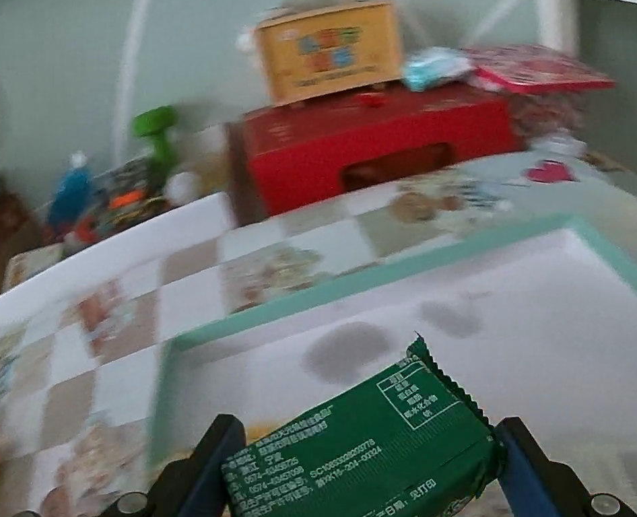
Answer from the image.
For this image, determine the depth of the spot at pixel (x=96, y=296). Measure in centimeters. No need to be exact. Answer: About 37 centimeters from the camera.
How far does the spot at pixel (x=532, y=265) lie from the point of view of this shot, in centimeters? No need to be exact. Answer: About 25 centimeters from the camera.
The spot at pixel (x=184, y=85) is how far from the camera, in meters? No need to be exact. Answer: Depth: 0.61 meters.
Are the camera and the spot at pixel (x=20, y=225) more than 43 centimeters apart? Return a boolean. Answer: True
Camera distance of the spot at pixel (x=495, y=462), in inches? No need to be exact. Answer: Around 3 inches.
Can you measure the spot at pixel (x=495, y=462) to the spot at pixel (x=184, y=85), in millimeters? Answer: Roughly 677 millimeters.
